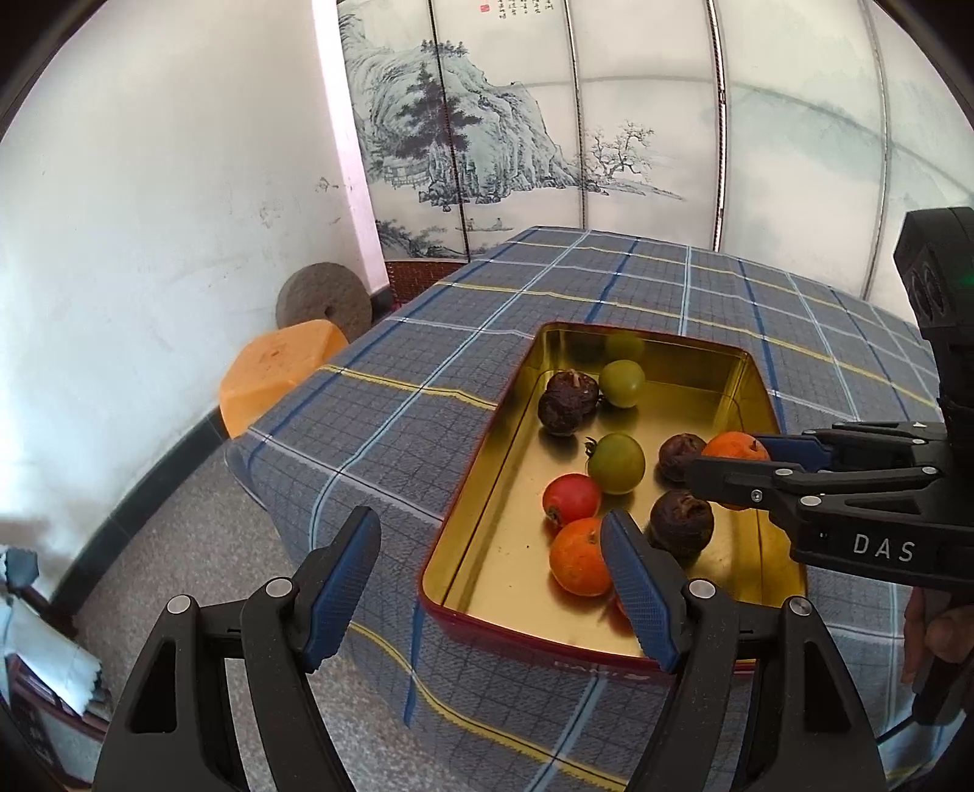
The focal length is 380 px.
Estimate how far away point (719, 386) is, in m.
0.26
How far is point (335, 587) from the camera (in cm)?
7.7
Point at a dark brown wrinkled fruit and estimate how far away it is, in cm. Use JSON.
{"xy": [681, 521], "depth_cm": 17.1}
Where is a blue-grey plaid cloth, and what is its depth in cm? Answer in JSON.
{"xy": [387, 427], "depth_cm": 28.8}
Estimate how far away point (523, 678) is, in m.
0.15
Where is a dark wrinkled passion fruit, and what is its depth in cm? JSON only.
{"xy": [576, 383], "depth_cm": 26.5}
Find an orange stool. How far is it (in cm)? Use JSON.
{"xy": [275, 361], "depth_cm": 73.5}
